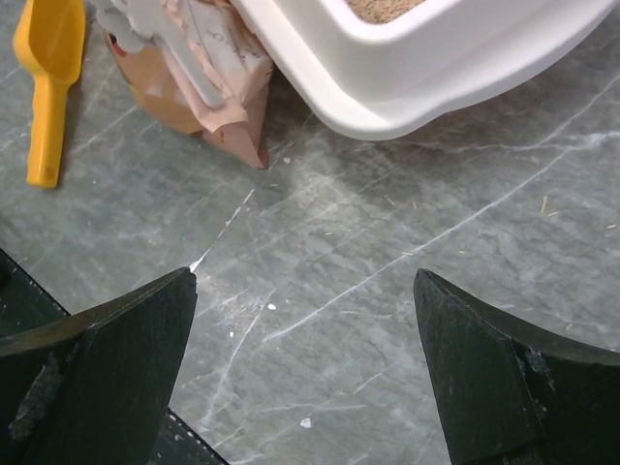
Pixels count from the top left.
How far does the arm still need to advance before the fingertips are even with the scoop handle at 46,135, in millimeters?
About 238 millimeters.

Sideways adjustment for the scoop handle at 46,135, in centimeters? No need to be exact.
Left 27 centimeters.

